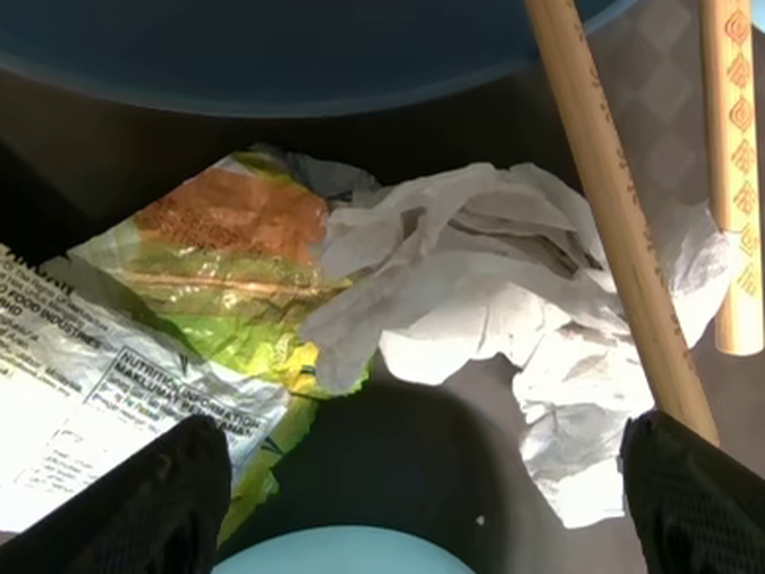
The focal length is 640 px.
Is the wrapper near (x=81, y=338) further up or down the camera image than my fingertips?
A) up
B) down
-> A)
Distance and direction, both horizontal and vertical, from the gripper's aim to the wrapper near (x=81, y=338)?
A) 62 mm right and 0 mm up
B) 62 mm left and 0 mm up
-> B)
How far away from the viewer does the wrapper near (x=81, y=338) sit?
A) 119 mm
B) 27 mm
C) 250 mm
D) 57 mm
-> A)
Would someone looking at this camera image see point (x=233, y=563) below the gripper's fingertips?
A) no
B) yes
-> B)
